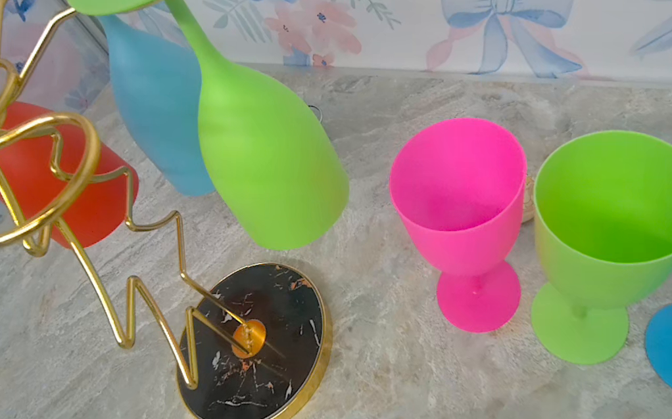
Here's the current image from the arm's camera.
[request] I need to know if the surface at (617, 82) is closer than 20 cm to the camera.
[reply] No.
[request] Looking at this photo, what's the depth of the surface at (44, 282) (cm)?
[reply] Maybe 59.5 cm.
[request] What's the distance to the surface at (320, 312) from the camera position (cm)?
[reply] Approximately 41.1 cm.
